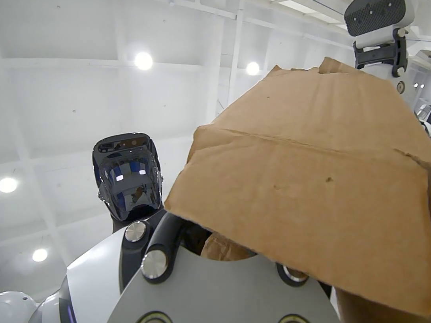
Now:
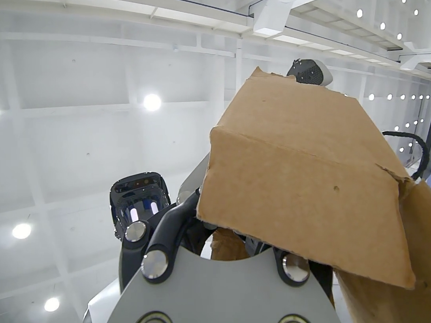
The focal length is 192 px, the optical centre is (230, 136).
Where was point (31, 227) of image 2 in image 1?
[17, 182]
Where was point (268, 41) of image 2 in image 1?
[273, 5]
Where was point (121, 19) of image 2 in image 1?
out of view
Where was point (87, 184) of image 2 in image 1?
[73, 142]
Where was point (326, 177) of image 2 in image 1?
moved
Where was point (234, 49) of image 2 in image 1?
[236, 10]
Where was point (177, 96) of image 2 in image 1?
[171, 56]
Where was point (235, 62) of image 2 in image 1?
[235, 26]
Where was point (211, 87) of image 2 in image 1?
[207, 50]
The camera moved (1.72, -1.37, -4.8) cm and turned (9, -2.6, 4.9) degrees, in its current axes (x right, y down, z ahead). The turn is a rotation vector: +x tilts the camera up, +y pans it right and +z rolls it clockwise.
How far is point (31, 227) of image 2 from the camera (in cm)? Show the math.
Match in image 1: (17, 182)
Lens distortion: too large to triangulate
Estimated depth ≈ 317.0 cm
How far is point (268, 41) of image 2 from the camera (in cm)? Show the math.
Match in image 1: (273, 5)
Lens distortion: too large to triangulate
Estimated depth ≈ 416.1 cm
